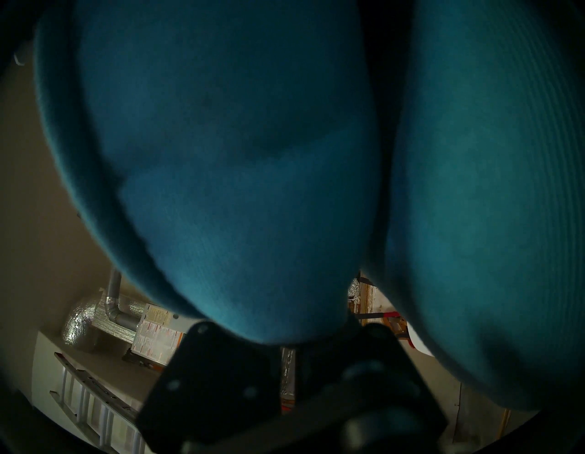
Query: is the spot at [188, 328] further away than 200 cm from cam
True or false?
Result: False
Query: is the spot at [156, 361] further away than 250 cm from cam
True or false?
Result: False
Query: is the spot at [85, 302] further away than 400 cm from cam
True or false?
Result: False
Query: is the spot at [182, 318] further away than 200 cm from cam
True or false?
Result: False
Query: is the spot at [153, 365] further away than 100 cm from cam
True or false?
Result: True
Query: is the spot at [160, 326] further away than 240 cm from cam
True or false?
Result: False
